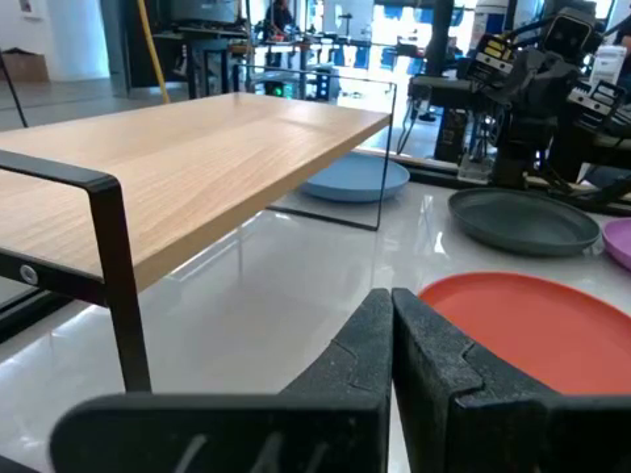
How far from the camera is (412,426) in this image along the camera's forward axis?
0.082 meters

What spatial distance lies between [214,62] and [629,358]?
491.4 cm

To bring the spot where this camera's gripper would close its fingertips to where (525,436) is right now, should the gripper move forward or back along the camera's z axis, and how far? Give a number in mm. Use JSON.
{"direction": "back", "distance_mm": 70}

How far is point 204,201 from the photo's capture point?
0.239 metres

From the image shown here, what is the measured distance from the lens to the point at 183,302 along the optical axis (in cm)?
40.3

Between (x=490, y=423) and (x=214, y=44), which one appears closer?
(x=490, y=423)

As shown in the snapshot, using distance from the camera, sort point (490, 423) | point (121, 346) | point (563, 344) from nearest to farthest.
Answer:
point (490, 423), point (121, 346), point (563, 344)

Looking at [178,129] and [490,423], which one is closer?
[490,423]

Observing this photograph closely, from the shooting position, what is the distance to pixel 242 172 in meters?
0.287

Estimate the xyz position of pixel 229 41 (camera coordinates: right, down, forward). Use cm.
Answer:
(-88.8, -203.5, 453.5)

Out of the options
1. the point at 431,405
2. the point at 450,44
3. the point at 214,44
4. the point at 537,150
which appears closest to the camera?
the point at 431,405

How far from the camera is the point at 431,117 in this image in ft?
4.179

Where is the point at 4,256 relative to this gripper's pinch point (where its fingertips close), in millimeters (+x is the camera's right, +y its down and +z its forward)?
(-136, -13, 61)

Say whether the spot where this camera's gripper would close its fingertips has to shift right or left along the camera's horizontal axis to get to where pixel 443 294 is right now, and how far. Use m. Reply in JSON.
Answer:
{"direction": "right", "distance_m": 0.102}

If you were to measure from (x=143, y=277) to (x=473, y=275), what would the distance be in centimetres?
33.1

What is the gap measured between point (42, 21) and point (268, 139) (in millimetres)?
6162

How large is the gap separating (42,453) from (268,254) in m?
0.279

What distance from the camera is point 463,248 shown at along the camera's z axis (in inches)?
20.92

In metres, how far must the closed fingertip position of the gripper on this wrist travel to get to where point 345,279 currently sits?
0.345

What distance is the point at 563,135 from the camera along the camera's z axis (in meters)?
0.983

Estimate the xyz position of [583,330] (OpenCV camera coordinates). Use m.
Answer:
(0.236, 0.083, 0.353)

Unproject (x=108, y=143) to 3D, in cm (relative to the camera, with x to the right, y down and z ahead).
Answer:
(-14.5, -6.5, 31.4)

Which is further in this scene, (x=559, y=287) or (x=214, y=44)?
(x=214, y=44)

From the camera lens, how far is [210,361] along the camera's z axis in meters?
0.333

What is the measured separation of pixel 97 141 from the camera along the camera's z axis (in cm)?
31.9

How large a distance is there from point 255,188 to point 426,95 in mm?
1010

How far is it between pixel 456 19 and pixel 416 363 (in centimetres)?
125.2
